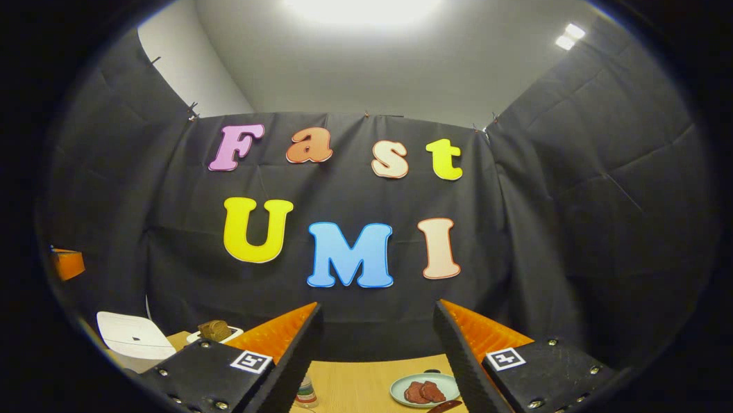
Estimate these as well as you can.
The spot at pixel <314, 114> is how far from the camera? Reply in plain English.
Depth: 116.3 centimetres.
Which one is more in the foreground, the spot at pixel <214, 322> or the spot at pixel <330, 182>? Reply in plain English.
The spot at pixel <214, 322>, I think.
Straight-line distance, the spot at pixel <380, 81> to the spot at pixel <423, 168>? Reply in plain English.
It comes to 172.4 centimetres.
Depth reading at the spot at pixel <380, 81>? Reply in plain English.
The depth is 214.7 centimetres.
